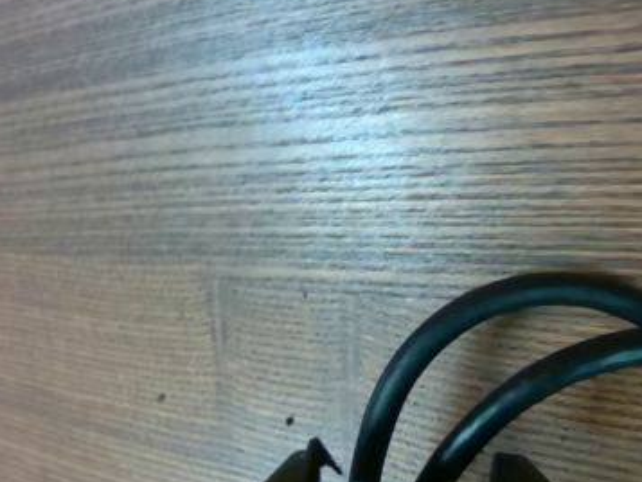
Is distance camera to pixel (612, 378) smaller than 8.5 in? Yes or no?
yes

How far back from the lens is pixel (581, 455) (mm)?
101

